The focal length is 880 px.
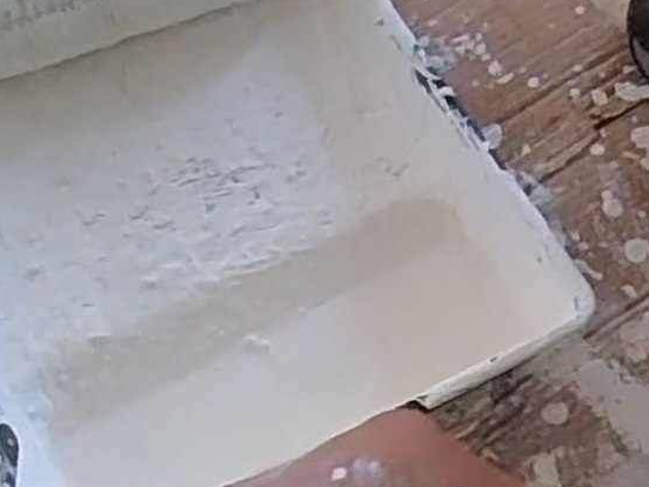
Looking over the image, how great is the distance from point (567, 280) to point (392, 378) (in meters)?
0.115

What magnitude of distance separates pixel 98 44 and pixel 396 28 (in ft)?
0.540

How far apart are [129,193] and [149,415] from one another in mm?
122

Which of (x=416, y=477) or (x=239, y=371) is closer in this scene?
(x=416, y=477)

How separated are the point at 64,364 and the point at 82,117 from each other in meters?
0.142

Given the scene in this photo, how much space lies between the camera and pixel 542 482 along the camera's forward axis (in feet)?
1.479

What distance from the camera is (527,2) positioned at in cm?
55.3

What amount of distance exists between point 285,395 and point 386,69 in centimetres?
18.5

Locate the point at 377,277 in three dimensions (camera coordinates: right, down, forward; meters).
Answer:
(0.029, 0.018, 0.476)

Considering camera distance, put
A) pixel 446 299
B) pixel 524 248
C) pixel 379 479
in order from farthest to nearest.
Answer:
pixel 446 299
pixel 524 248
pixel 379 479

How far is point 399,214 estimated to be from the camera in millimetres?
476

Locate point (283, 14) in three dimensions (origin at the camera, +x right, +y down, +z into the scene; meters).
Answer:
(-0.023, -0.129, 0.511)

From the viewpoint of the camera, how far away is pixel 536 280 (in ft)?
1.418

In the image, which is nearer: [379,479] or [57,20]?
[379,479]

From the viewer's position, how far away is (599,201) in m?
0.506

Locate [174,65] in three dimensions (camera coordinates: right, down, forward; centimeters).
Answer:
(-8.5, -10.1, 51.0)

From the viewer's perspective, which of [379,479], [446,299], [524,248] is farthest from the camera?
[446,299]

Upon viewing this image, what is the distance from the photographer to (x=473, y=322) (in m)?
0.474

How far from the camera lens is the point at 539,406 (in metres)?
0.467

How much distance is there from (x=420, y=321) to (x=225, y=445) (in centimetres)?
12.4

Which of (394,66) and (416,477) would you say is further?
(394,66)

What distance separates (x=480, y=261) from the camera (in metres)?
0.473

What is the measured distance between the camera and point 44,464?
0.440 metres
